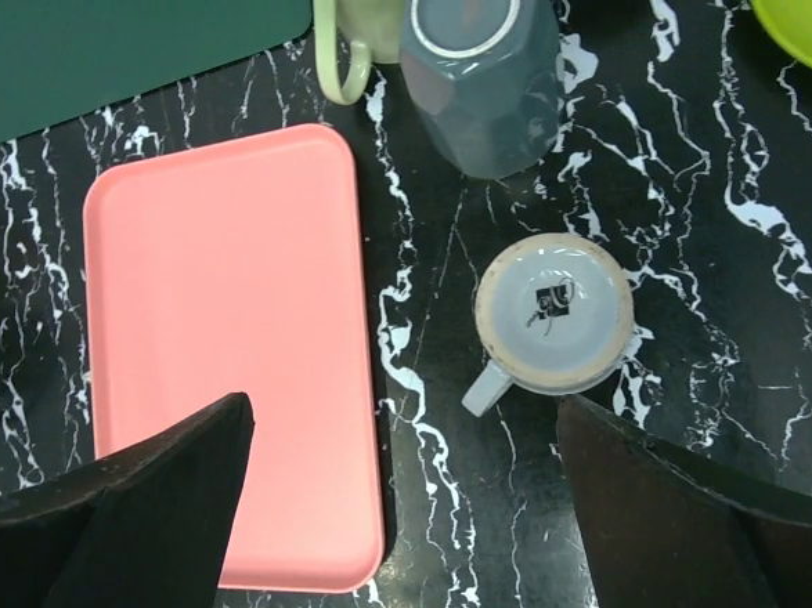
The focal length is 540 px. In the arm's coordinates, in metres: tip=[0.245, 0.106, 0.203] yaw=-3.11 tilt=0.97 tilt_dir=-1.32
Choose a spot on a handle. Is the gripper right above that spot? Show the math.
Handle: pixel (494, 380)
Where the gripper would land: (496, 388)
Gap right in the image: about -0.001 m
Gap up in the image: about 0.005 m
Image right, in the arm's axes = (cos(yaw), sin(yaw)) = (cos(-3.11), sin(-3.11)) = (-1.000, -0.032)
Image up, in the arm's axes = (-sin(yaw), cos(yaw)) = (0.032, -1.000)
Move = gap right * image right + gap up * image up = -0.001 * (-1.000, -0.032) + 0.005 * (0.032, -1.000) = (0.001, -0.005) m
Target = tip + move = (0.245, 0.106) + (0.001, -0.005) = (0.246, 0.101) m
Length of the move = sqrt(0.001^2 + (-0.005)^2) = 0.005 m
Lined up (within 0.02 m)? 0.005 < 0.02, so yes
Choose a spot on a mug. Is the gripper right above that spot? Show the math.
Mug: pixel (552, 304)
Where the gripper would land: (496, 388)
Gap right in the image: about 0.033 m
Gap up in the image: about 0.048 m
Image right, in the arm's axes = (cos(yaw), sin(yaw)) = (cos(-3.11), sin(-3.11)) = (-1.000, -0.032)
Image up, in the arm's axes = (-sin(yaw), cos(yaw)) = (0.032, -1.000)
Move = gap right * image right + gap up * image up = 0.033 * (-1.000, -0.032) + 0.048 * (0.032, -1.000) = (-0.031, -0.049) m
Target = tip + move = (0.245, 0.106) + (-0.031, -0.049) = (0.214, 0.057) m
Length of the move = sqrt((-0.031)^2 + (-0.049)^2) = 0.058 m
Lined up (within 0.02 m)? 0.058 >= 0.02, so no
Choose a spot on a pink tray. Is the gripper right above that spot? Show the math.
Pink tray: pixel (224, 248)
Where the gripper would land: (496, 388)
Gap right in the image: about -0.192 m
Gap up in the image: about 0.100 m
Image right, in the arm's axes = (cos(yaw), sin(yaw)) = (cos(-3.11), sin(-3.11)) = (-1.000, -0.032)
Image up, in the arm's axes = (-sin(yaw), cos(yaw)) = (0.032, -1.000)
Move = gap right * image right + gap up * image up = -0.192 * (-1.000, -0.032) + 0.100 * (0.032, -1.000) = (0.195, -0.094) m
Target = tip + move = (0.245, 0.106) + (0.195, -0.094) = (0.440, 0.012) m
Length of the move = sqrt(0.195^2 + (-0.094)^2) = 0.216 m
Lined up (within 0.02 m)? 0.216 >= 0.02, so no
